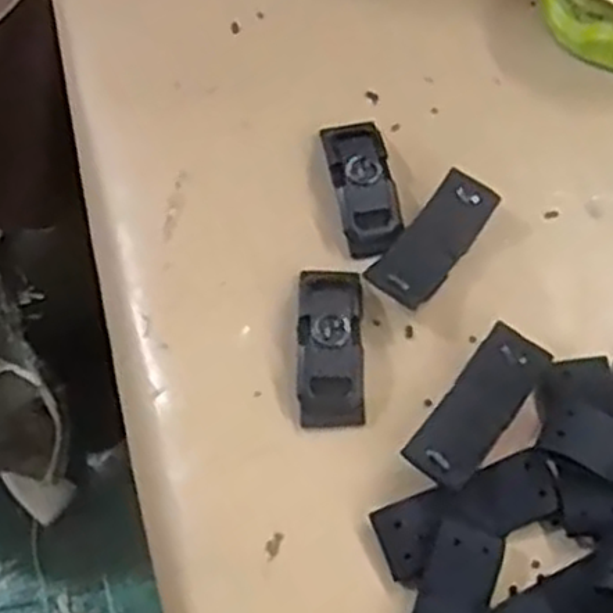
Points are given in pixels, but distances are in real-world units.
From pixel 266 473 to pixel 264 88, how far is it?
0.600ft

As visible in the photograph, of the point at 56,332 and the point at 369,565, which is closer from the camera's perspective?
the point at 369,565

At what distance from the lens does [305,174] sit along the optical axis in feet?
1.344

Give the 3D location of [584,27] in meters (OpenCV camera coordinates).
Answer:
(0.128, -0.128, 0.420)

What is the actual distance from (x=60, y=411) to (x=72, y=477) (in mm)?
187

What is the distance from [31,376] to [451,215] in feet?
1.864

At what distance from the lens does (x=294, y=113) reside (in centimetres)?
42.7

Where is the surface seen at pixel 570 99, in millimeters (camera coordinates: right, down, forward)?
(124, -97, 431)

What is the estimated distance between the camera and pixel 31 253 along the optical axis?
32.59 inches

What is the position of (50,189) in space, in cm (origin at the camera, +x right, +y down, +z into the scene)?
(-18.2, -8.4, 66.7)

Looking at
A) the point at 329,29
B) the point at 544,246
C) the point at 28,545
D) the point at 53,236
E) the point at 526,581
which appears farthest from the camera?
the point at 28,545

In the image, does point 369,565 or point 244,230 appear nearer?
point 369,565

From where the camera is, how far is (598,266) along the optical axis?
390mm

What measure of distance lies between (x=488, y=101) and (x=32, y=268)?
0.521m

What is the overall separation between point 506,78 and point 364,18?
7.7cm

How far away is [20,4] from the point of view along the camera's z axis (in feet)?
1.732

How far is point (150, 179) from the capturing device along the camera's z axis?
1.352 feet

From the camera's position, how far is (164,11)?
1.489 ft

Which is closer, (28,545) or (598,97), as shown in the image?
(598,97)

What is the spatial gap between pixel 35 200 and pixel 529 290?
1.357ft

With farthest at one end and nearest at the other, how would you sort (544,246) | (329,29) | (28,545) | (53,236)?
(28,545) → (53,236) → (329,29) → (544,246)

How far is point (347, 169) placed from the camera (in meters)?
0.395

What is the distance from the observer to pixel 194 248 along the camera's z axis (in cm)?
39.5
